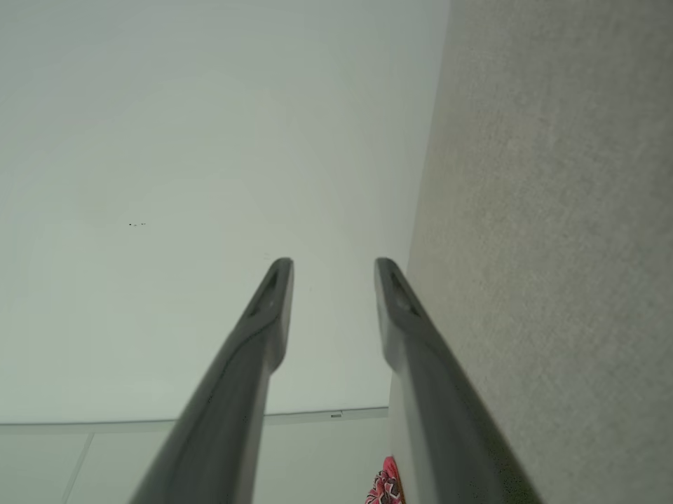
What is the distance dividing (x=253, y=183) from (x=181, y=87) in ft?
0.614

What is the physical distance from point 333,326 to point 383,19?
0.615 metres

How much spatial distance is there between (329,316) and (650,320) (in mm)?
693

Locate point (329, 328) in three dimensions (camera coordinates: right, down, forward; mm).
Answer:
(-17, 182, 814)

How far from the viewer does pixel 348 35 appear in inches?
19.56

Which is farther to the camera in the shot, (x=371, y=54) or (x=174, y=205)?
(x=174, y=205)

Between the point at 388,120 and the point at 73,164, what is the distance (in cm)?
55.5

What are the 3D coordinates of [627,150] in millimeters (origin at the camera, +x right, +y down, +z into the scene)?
(113, -40, 130)

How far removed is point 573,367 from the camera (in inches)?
6.32

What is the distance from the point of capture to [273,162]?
59.8 centimetres

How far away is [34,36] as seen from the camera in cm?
47.1

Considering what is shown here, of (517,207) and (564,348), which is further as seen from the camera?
(517,207)

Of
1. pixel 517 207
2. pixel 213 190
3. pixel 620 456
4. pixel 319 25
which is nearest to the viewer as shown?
pixel 620 456

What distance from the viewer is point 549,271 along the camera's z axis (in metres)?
0.174

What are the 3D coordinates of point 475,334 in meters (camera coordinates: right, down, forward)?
(0.103, 0.061, 0.254)

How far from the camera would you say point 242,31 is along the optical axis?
487 mm

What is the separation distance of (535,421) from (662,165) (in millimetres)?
144

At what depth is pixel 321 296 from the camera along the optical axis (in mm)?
765

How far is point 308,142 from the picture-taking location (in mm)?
582

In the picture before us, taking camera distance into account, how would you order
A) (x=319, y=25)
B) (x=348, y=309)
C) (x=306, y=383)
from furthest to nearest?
(x=306, y=383)
(x=348, y=309)
(x=319, y=25)

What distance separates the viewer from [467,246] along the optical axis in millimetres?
264

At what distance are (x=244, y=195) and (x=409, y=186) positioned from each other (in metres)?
0.307
